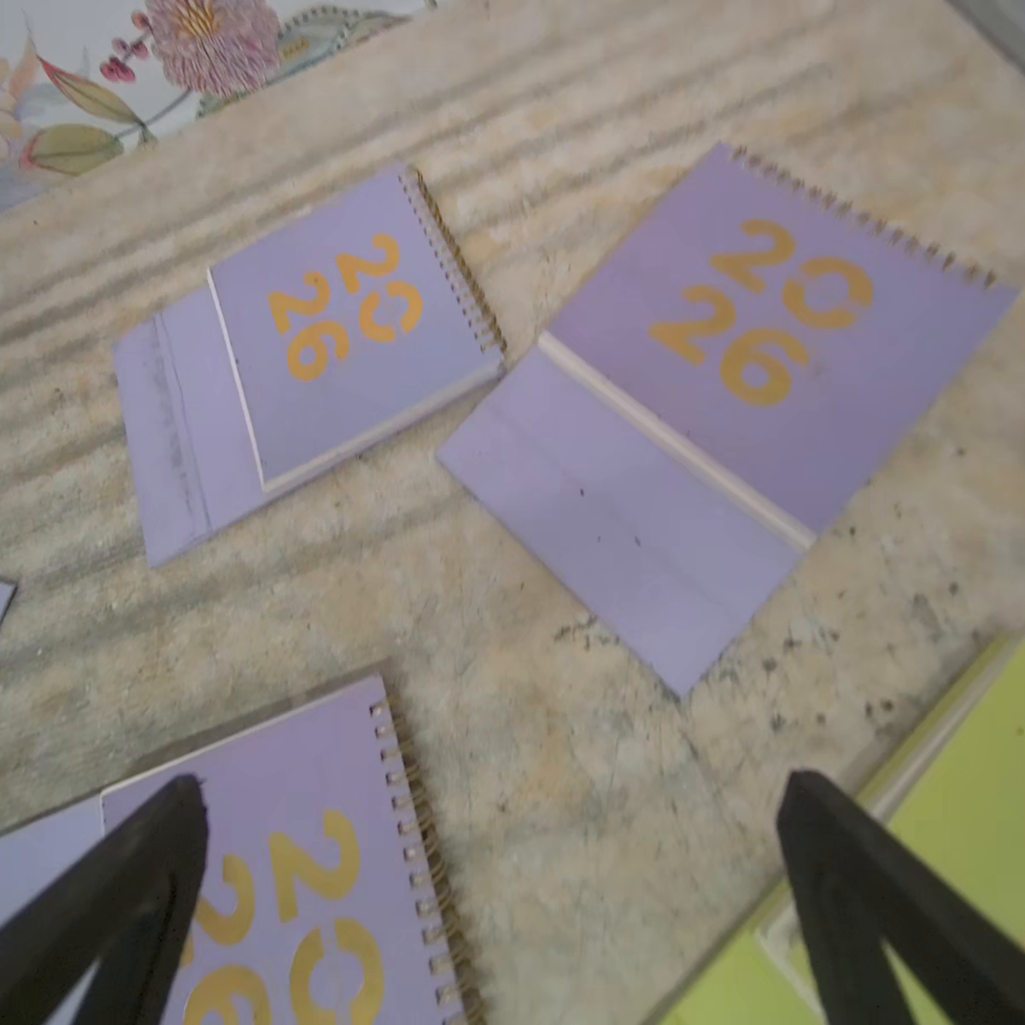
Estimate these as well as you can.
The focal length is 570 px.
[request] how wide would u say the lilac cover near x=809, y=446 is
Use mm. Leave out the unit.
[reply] 151
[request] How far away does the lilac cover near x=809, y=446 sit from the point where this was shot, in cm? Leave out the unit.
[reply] 23.9
